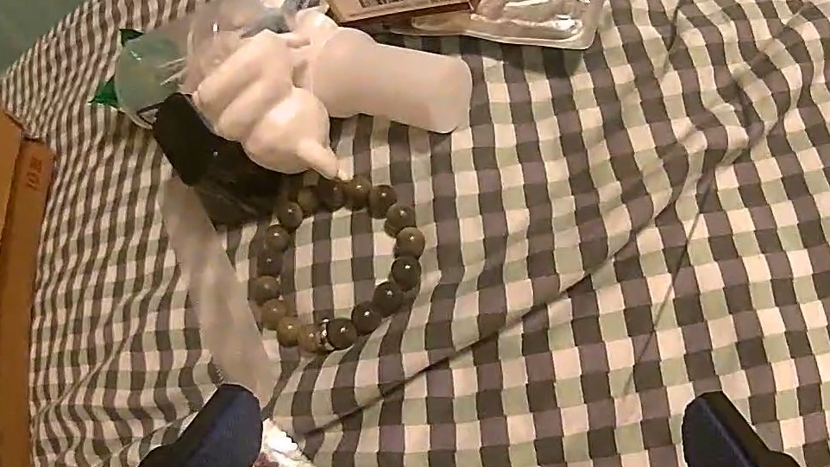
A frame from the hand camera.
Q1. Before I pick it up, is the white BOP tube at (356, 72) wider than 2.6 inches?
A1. no

